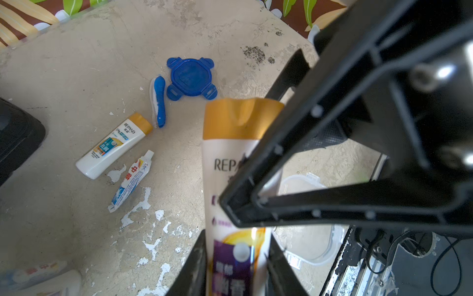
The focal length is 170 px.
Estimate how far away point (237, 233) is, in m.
0.071
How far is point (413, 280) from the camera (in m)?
0.300
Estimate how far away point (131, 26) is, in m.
0.383
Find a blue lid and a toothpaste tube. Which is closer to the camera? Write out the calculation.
Blue lid: pixel (191, 75), depth ≈ 35.8 cm
Toothpaste tube: pixel (138, 170), depth ≈ 27.9 cm
Compare the depths: 27.9 < 35.8
Closer: toothpaste tube
